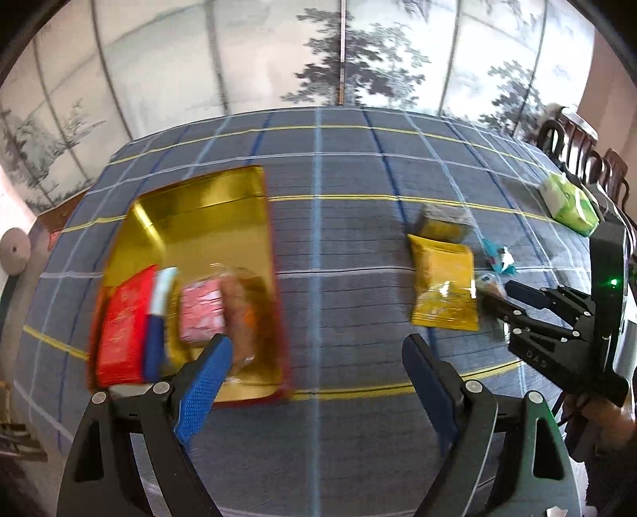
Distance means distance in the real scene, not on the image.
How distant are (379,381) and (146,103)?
1241 millimetres

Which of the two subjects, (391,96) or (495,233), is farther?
(391,96)

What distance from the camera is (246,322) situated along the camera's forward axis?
6.30 inches

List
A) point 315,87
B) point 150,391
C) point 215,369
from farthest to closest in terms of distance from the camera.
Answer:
point 315,87 > point 215,369 > point 150,391

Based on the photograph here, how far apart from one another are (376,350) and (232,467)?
151mm

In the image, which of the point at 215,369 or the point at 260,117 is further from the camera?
the point at 260,117

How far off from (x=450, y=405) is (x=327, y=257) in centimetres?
18.9

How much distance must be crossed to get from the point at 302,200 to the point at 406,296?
6.45 inches

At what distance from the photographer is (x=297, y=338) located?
19.5cm

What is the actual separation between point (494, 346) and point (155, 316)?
0.992 feet

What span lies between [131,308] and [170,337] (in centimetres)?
4.2

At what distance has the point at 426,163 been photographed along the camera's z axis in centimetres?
33.9

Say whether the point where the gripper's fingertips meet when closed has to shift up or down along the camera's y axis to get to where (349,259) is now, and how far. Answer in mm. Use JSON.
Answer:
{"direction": "up", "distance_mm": 45}

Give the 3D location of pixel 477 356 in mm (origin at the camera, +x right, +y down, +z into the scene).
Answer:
(144, 78, 177)

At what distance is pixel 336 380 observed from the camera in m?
0.175

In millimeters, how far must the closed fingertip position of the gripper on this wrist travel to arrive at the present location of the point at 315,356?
65

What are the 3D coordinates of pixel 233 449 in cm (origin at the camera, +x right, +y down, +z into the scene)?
(-6.4, 13.7, 14.3)

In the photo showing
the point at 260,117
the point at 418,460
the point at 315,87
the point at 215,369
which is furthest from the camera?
the point at 315,87

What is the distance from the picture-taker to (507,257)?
21.0 cm

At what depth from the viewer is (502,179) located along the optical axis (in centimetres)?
33.3

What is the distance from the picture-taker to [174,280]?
201mm

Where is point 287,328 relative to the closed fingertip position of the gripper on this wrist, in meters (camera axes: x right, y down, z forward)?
(-0.025, 0.014, 0.069)

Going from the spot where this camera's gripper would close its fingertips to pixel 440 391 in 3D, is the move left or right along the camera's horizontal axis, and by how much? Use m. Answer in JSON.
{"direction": "right", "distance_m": 0.042}

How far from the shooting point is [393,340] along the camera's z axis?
19.1cm

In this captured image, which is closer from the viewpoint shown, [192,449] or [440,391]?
[440,391]

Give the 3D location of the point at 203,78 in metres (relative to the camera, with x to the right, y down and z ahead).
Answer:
(-0.462, -0.774, 0.683)

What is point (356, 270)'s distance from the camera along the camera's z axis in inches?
9.04
